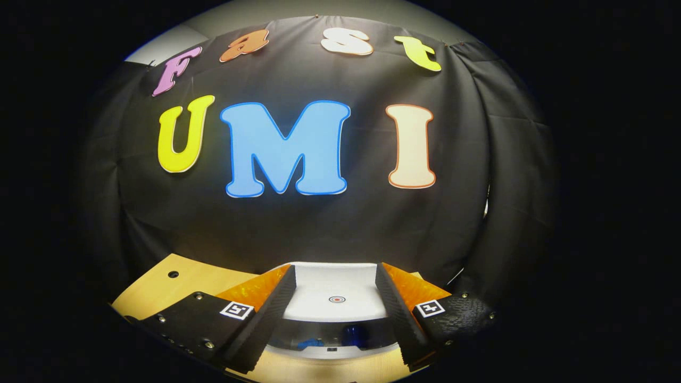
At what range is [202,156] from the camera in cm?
37.9

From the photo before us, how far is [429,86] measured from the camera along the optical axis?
0.405 metres

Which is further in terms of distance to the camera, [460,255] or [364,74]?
[460,255]

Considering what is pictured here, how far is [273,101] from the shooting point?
379mm

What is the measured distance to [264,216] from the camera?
454 millimetres

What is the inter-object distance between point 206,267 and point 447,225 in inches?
37.68

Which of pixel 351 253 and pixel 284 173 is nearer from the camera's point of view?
pixel 284 173

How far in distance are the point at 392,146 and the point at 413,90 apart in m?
0.251

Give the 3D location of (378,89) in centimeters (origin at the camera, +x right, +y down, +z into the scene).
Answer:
(12.6, -36.3, 40.1)

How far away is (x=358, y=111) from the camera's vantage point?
1.360 feet

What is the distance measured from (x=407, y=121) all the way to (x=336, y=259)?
0.545 m

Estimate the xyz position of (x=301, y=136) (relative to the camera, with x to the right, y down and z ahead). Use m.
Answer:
(-0.091, -0.176, 0.412)

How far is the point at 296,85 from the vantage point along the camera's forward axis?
0.375m

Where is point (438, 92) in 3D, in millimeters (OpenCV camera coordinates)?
(363, -416, 410)

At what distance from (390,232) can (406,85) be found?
0.555 meters

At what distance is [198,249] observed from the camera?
44.8cm

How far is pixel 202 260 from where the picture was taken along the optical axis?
46.6 centimetres

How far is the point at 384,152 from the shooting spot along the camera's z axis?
0.449 meters

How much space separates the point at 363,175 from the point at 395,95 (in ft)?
1.014

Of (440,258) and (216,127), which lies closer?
(216,127)

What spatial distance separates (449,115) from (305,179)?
555mm
